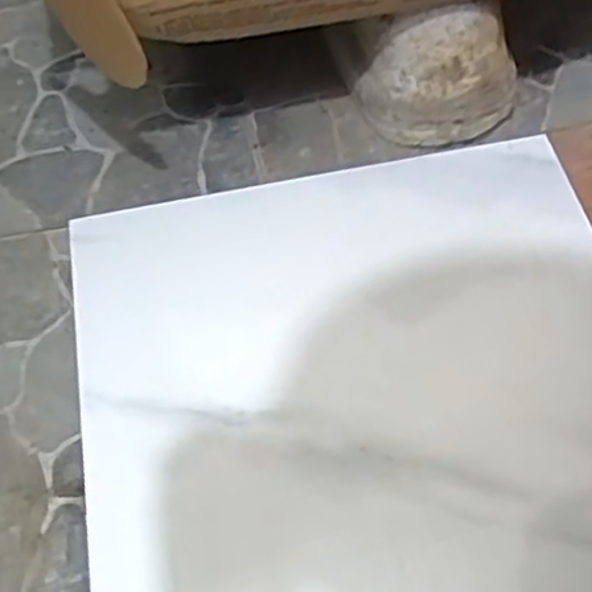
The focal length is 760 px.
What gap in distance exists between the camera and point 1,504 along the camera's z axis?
0.511 metres

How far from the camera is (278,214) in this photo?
611mm

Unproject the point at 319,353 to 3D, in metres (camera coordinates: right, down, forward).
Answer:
(0.017, 0.043, 0.544)

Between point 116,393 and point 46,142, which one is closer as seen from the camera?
point 116,393

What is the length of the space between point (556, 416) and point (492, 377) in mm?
52

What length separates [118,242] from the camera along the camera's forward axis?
1.987 ft

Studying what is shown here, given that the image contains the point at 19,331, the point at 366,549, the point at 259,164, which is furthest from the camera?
the point at 259,164

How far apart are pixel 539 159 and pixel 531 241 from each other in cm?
8.4

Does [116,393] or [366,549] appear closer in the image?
[366,549]

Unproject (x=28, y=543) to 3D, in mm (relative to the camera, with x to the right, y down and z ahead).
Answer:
(-178, 166, 497)

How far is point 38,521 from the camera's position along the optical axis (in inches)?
19.88

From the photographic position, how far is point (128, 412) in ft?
1.710

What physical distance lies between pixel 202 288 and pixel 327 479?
0.180 metres

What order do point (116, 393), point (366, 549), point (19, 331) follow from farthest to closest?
point (19, 331) > point (116, 393) > point (366, 549)

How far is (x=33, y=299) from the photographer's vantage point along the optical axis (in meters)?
0.605

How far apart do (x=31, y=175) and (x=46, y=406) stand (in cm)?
23.0

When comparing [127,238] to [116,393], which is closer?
[116,393]

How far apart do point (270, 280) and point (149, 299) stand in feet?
0.301

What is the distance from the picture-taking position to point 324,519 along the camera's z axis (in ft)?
1.553

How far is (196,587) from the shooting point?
1.490 feet

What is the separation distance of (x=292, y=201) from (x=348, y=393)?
0.574 ft

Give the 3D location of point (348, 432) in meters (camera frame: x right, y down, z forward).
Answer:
(0.036, 0.094, 0.506)

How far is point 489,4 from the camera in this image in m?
0.617
